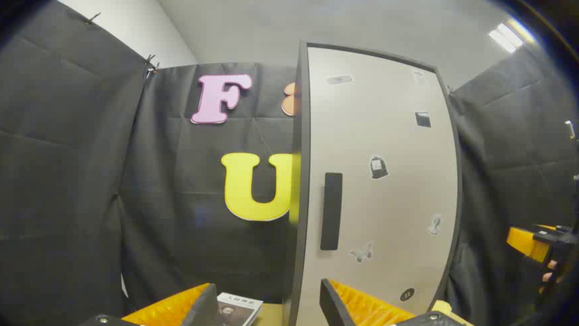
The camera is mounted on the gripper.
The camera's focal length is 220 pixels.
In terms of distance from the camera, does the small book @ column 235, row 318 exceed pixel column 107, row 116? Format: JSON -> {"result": false}
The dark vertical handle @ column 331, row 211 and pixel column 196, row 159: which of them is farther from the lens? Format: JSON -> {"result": "pixel column 196, row 159"}
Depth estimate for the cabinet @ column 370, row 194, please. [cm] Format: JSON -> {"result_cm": 39.4}
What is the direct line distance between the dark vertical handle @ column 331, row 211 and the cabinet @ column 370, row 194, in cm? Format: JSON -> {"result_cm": 9.0}
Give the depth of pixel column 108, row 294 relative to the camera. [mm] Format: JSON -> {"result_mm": 517}
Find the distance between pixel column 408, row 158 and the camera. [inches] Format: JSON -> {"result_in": 16.4}
